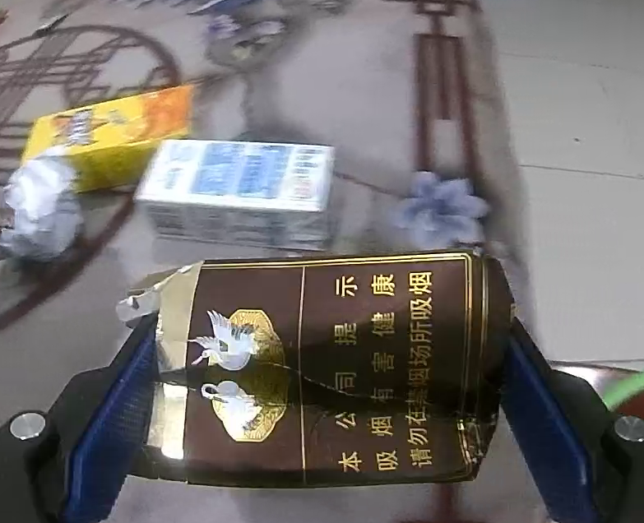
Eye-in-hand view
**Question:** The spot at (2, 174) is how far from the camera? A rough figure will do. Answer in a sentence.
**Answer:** The depth of the spot at (2, 174) is 37 cm.

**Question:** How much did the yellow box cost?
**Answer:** I can't tell its price from a photo.

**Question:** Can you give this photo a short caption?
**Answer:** Gripper holding a crumpled cigarette pack

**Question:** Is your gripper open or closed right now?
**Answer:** My gripper is partly open, with its jaws on either side of a dark brown pack.

